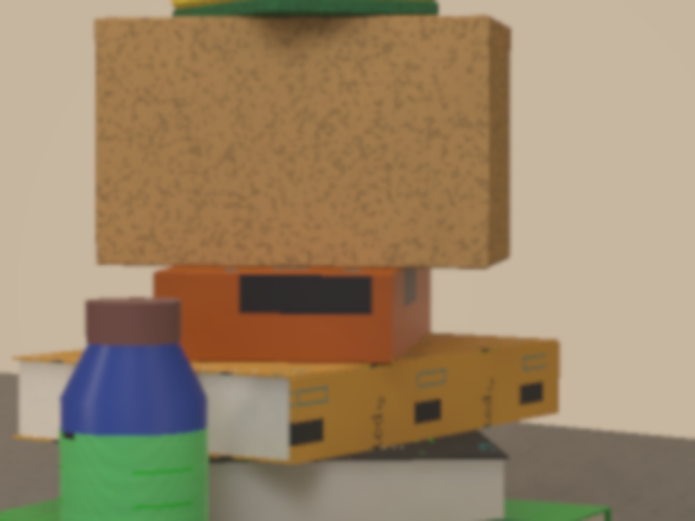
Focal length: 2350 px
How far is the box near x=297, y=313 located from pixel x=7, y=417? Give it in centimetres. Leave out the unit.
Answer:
50.7
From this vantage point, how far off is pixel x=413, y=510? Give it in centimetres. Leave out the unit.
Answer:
77.9
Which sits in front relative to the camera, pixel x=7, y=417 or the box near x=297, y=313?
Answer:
box near x=297, y=313
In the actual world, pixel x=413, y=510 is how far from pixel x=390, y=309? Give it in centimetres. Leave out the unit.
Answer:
6.9
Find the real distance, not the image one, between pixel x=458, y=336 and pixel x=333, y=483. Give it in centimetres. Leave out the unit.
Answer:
15.4
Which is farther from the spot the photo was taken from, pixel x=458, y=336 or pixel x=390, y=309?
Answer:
pixel x=458, y=336
